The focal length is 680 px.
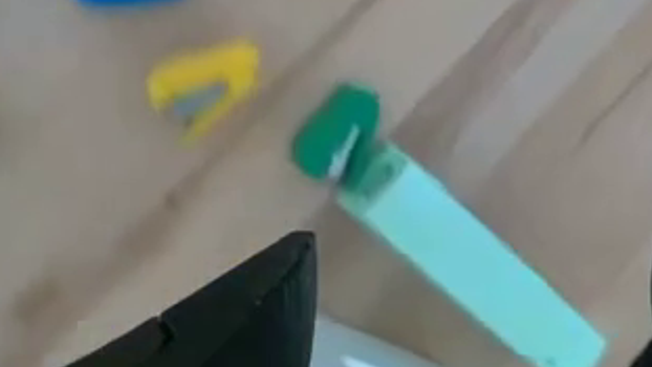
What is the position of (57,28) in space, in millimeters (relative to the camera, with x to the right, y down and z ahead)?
(-88, -52, 236)

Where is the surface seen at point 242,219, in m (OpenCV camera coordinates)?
(-0.031, 0.013, 0.267)

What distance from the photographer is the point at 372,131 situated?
257mm

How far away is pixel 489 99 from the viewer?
0.28 metres

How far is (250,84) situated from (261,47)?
0.01 meters

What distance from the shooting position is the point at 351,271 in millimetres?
285

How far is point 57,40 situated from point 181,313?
0.601 ft

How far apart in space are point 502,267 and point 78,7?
17.4cm

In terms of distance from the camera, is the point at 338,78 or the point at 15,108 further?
the point at 338,78

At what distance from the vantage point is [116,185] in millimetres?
253

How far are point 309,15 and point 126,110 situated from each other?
0.07m

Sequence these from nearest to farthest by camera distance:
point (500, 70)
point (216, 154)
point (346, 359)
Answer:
point (346, 359) < point (216, 154) < point (500, 70)

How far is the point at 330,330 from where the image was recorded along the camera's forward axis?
0.27 metres

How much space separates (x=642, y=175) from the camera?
1.024 feet

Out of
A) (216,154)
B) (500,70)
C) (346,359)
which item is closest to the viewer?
(346,359)

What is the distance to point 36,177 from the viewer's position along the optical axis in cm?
24.6

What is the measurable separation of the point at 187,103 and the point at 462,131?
113 mm

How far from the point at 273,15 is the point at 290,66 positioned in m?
0.02

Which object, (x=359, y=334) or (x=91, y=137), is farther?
(x=359, y=334)

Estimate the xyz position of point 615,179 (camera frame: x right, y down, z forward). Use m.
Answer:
(0.137, -0.002, 0.308)

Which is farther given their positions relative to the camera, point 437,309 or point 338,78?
point 437,309

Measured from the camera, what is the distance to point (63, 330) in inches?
10.28

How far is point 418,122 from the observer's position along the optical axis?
27.6 cm
